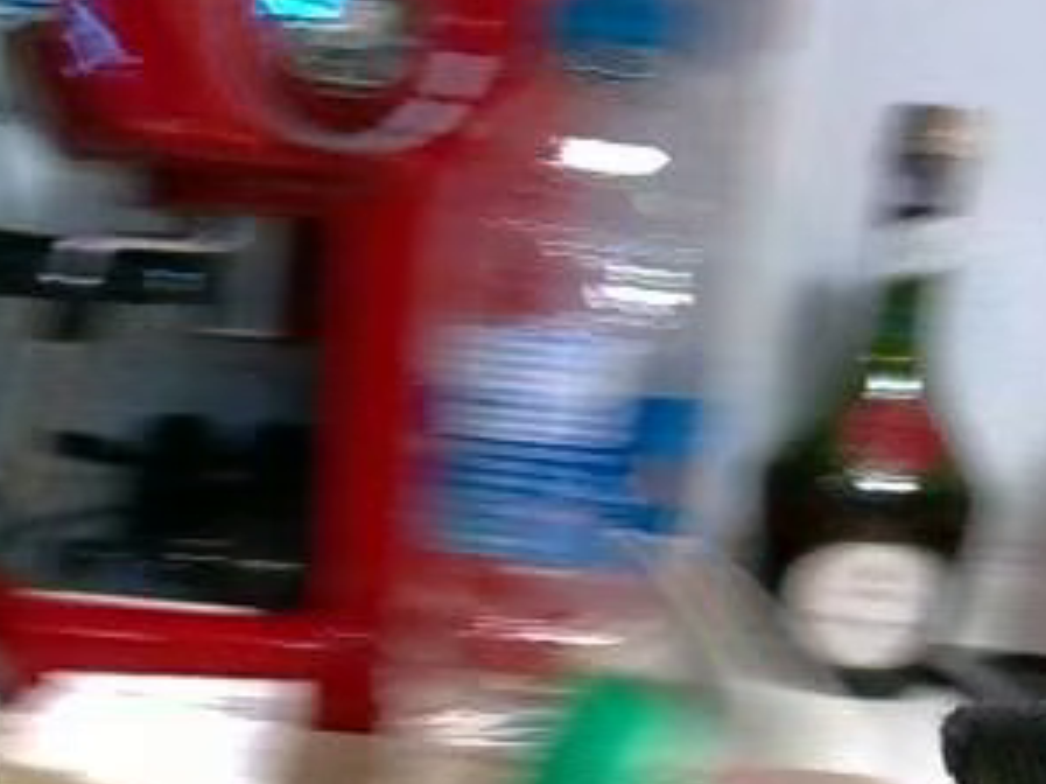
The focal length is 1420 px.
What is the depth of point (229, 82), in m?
0.437
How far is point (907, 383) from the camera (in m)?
0.595
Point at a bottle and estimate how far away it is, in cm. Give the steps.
Pixel: (869, 495)
Endpoints: (831, 666), (950, 108)
Size in pixels = √((950 - 831)² + (666 - 108)²) = 571 px
Physical size ≈ 23.5 cm
Depth = focal length × physical size / size in pixels = 1420 × 23.5 / 571 = 58.4 cm
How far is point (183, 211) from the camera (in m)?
0.498
